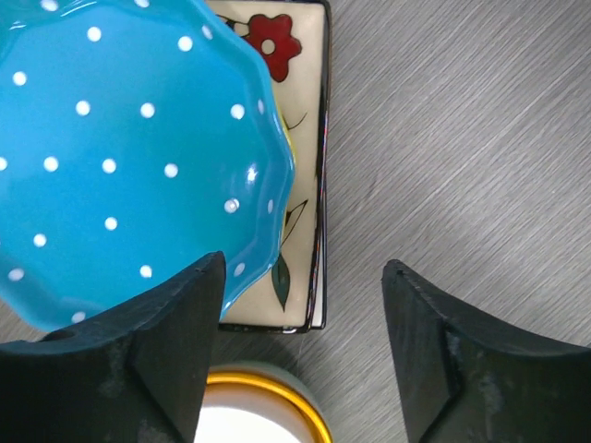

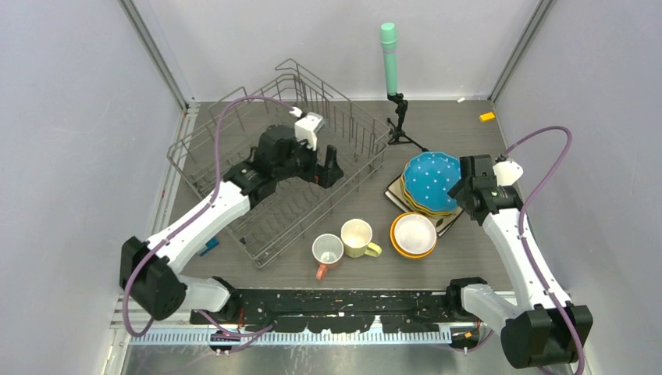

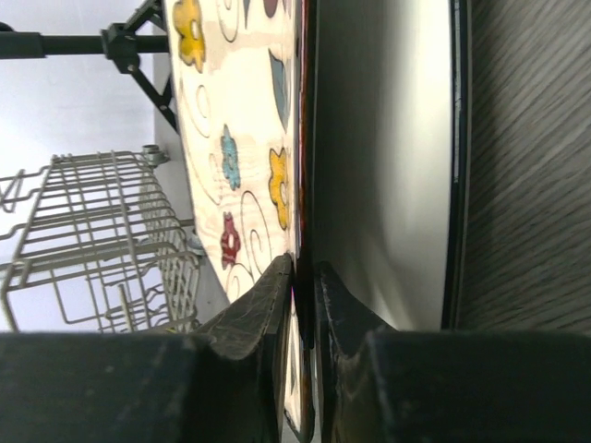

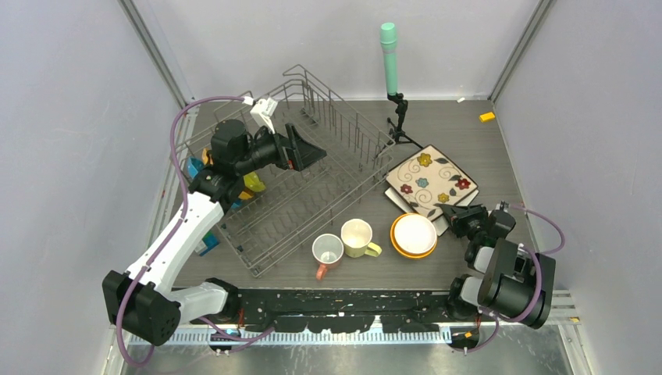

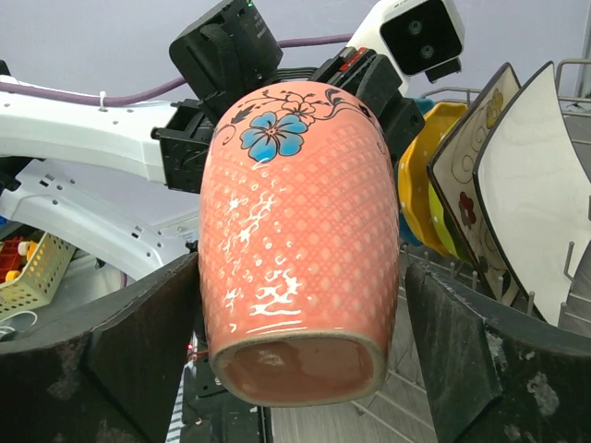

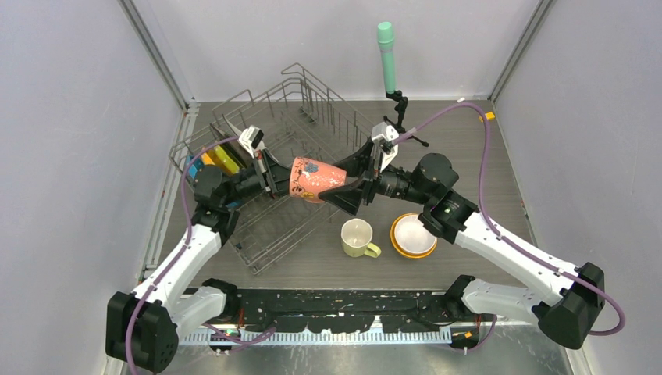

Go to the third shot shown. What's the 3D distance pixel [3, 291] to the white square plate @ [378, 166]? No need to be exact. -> 0.26 meters
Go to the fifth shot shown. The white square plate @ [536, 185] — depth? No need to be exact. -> 0.40 meters
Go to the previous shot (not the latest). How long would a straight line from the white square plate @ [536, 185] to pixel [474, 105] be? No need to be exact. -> 0.11 meters
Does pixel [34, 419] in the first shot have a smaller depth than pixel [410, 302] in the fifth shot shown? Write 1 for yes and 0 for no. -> 1
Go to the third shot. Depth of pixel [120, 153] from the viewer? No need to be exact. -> 0.64 meters
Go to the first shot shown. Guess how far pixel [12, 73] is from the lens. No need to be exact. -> 0.22 meters
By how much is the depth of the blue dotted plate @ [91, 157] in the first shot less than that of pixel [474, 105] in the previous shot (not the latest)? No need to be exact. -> 0.18 meters
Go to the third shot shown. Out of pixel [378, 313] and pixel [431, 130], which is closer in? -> pixel [431, 130]
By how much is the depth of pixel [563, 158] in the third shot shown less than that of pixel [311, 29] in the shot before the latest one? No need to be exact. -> 0.54 meters
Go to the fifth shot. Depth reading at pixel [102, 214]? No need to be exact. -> 0.45 meters
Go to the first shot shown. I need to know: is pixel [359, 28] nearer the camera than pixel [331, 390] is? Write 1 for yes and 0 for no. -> 1
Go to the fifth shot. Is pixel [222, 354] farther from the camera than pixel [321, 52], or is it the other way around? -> pixel [321, 52]
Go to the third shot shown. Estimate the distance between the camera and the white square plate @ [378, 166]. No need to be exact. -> 0.14 meters
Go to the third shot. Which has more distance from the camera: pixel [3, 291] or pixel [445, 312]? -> pixel [3, 291]
